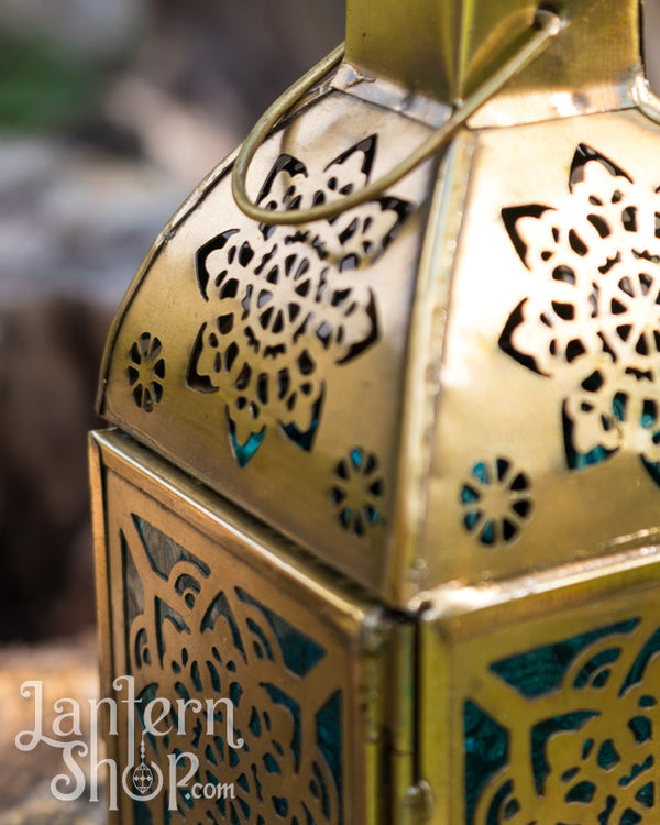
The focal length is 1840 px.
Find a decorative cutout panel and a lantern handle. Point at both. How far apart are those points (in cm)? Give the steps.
Decorative cutout panel: pixel (286, 337), depth ≈ 34.3 cm
Lantern handle: pixel (399, 171), depth ≈ 33.1 cm
Offset across the image ≈ 3.6 cm
Depth offset = 34.3 − 33.1 = 1.2 cm
Total distance = √(offset across the image² + depth offset²) = √(3.6² + 1.2²) = 3.8 cm
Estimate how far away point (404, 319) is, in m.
0.32
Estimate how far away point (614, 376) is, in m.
0.33
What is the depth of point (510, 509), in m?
0.32
